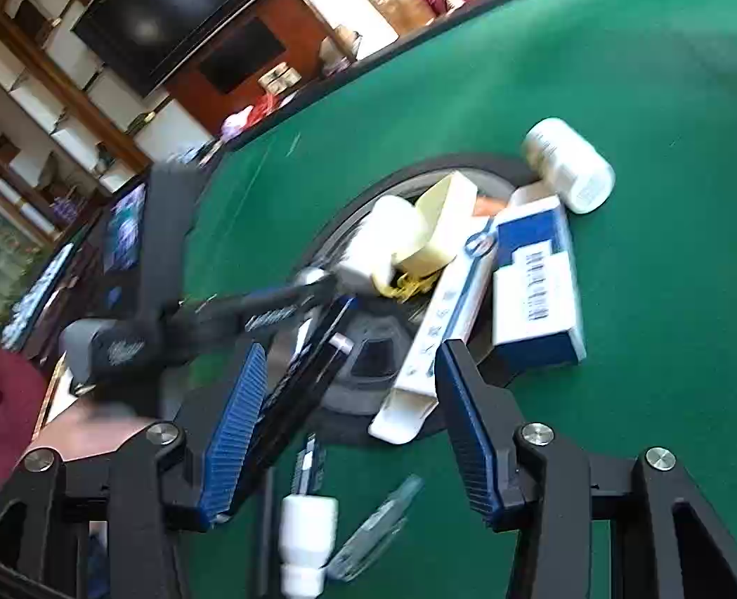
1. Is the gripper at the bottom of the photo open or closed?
The gripper is open.
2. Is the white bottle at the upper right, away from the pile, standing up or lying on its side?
Lying on its side
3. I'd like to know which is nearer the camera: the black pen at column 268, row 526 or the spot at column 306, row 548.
spot at column 306, row 548
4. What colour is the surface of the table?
The table's surface is green.
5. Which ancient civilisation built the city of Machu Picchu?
The Inca built Machu Picchu.
